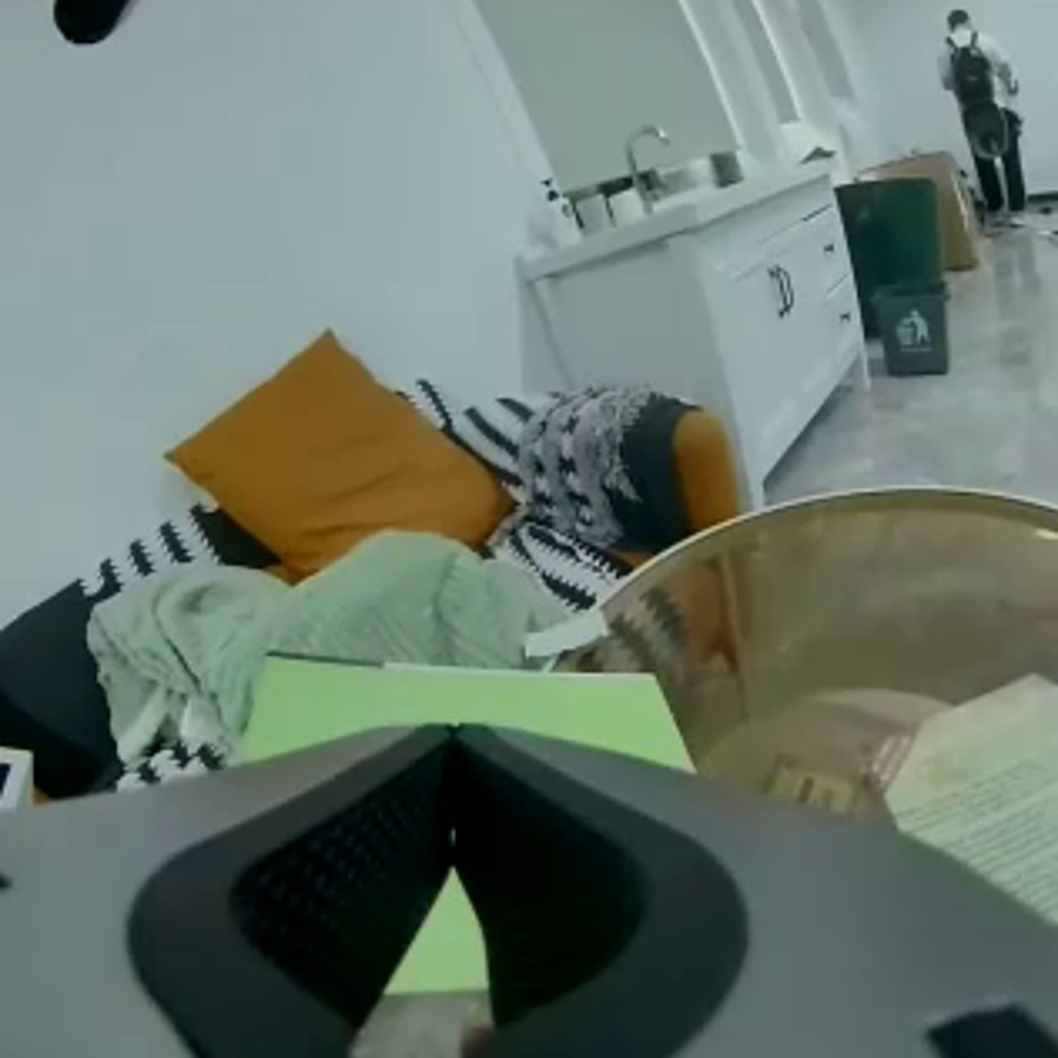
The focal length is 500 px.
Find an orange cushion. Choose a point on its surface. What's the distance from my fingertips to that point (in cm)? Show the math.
Where the fingertips would meet: at (431, 722), depth ≈ 10.7 cm
Orange cushion: at (316, 460), depth ≈ 84.5 cm
Ahead = object depth - fingertip depth = 84.5 - 10.7 = 73.8 cm
Right of the fingertips ≈ -24.4 cm
Down from the fingertips ≈ -9.6 cm
Distance = sqrt(ahead^2 + right^2 + down^2) = sqrt(73.8^2 + (-24.4)^2 + (-9.6)^2) = 78.3 cm
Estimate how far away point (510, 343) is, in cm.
125.3
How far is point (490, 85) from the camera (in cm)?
114.0
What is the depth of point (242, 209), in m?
0.90
